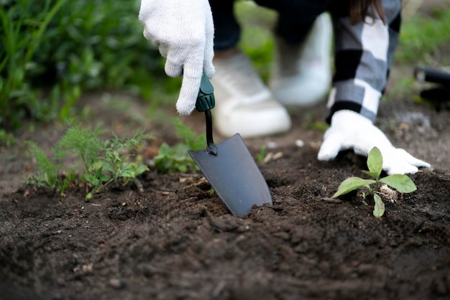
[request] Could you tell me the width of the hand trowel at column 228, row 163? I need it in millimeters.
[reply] 67
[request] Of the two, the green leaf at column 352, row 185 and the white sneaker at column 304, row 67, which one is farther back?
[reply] white sneaker
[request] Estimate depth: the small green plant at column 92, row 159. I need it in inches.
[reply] 42.1
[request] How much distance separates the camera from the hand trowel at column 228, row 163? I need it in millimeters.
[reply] 1038
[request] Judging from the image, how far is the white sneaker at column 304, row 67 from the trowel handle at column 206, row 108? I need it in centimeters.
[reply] 56.1
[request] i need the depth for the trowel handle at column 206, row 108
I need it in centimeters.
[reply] 101.6
